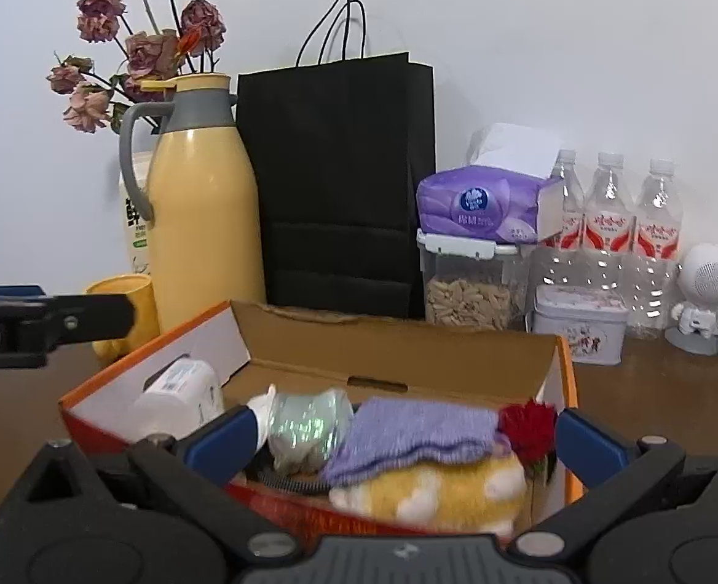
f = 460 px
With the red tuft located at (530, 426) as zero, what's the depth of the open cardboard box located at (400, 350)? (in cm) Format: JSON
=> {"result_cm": 14}
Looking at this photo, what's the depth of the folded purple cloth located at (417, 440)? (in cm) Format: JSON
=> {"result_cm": 22}
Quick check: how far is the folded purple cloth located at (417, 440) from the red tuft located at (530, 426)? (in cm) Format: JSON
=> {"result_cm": 10}
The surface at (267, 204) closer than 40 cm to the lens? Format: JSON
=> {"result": false}
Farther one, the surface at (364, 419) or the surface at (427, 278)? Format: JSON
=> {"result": "surface at (427, 278)"}
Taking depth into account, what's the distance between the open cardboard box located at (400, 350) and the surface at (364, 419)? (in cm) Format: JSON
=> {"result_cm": 14}
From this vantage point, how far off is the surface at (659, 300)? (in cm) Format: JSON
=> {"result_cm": 49}
